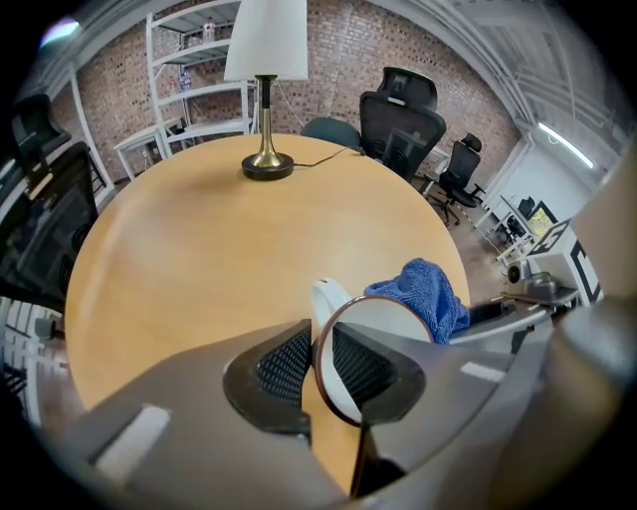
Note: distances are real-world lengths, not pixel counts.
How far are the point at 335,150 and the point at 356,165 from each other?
0.132 metres

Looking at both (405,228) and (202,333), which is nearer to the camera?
(202,333)

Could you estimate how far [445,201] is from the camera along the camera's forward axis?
6.419 feet

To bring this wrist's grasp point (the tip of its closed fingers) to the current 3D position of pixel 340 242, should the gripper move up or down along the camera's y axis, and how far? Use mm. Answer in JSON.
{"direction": "up", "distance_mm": 66}

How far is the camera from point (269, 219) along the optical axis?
0.820 ft

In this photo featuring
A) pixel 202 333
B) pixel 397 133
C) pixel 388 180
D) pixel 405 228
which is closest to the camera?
pixel 202 333

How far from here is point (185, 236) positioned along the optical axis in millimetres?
202

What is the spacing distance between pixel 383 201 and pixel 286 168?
247mm

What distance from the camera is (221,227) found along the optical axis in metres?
0.225

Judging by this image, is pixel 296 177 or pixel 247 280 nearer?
pixel 247 280

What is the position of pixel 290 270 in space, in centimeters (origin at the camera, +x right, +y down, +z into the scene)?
(-4.2, 2.7, 20.1)

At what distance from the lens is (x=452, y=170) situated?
150.8 centimetres

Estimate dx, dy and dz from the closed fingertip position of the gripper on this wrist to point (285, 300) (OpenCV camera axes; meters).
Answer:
(-0.052, 0.008, 0.067)

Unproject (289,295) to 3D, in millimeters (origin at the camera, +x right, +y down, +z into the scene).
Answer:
(-40, 56, 181)

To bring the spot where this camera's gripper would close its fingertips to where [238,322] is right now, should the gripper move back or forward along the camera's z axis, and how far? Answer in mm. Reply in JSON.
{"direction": "forward", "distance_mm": 42}

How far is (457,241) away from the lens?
159.7cm

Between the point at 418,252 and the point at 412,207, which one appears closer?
the point at 418,252

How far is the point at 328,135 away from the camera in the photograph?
0.869m

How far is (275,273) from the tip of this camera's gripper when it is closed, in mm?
112

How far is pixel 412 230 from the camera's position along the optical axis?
298 millimetres

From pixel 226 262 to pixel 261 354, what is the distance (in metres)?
0.171

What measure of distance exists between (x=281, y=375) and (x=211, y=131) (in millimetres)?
1977

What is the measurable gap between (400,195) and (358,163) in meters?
0.191

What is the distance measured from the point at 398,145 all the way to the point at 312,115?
151.9 centimetres

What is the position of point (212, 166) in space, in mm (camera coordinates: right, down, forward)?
(-307, -236, 338)

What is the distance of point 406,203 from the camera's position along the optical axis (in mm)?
361

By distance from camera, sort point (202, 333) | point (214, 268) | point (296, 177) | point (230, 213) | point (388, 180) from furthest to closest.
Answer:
point (388, 180), point (296, 177), point (230, 213), point (214, 268), point (202, 333)
